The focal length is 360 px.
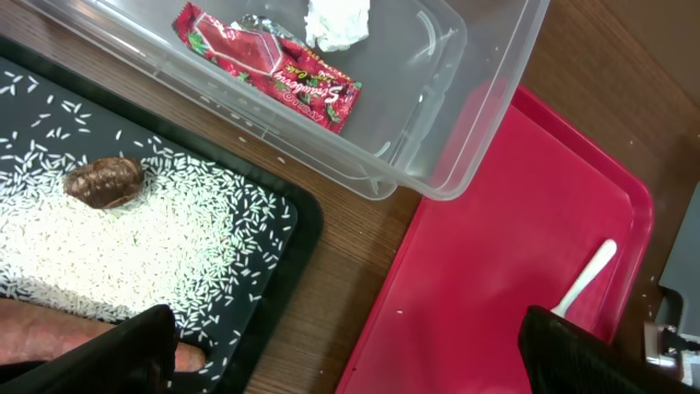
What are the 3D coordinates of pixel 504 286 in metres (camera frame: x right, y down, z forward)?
(0.158, 0.090, 0.363)

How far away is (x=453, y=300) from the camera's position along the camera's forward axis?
34.2cm

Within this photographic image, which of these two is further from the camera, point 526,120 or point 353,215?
point 526,120

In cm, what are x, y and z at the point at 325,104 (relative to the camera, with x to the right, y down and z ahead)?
(-2.0, -7.3, 27.7)

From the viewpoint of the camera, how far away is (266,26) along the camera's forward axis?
0.855 feet

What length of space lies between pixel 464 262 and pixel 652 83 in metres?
0.34

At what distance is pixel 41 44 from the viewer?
228 mm

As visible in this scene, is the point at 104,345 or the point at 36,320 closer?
the point at 104,345

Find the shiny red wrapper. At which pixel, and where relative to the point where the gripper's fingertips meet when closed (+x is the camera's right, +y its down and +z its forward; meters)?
(273, 69), offset (-0.056, -0.130, 0.169)

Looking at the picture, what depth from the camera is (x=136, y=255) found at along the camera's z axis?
0.25 metres

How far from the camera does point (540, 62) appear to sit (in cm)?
36.9

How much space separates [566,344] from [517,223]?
315mm

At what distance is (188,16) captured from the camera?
0.24m

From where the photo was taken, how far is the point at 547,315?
8.4 centimetres

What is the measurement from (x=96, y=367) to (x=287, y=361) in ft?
0.81

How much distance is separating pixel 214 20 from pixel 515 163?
0.30 m

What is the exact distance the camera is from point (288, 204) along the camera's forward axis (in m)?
0.28
